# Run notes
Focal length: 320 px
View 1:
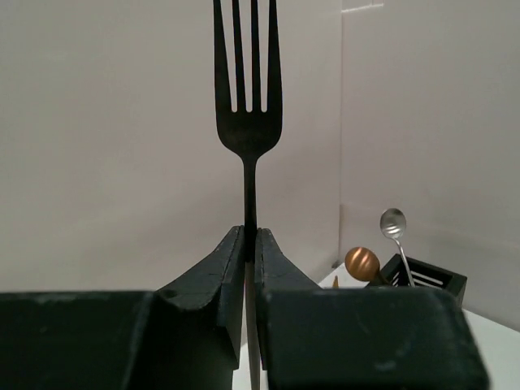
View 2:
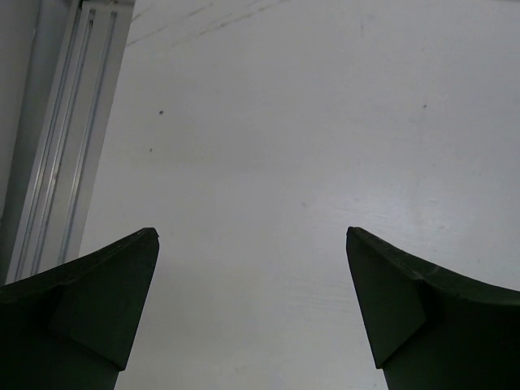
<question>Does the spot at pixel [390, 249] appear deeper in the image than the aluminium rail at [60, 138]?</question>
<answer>no</answer>
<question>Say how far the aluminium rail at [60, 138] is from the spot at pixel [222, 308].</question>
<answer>11.6 inches</answer>
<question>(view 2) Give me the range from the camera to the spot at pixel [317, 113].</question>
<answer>15.0 inches</answer>
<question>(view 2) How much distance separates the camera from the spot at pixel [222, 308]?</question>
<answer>13.8 inches</answer>
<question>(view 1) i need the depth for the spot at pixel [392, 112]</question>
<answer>21.7 inches</answer>
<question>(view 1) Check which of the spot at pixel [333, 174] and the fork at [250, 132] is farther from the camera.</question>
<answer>the spot at pixel [333, 174]</answer>
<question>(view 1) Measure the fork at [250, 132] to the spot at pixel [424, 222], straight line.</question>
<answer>21.8 inches</answer>
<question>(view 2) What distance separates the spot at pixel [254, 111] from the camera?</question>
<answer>15.0 inches</answer>
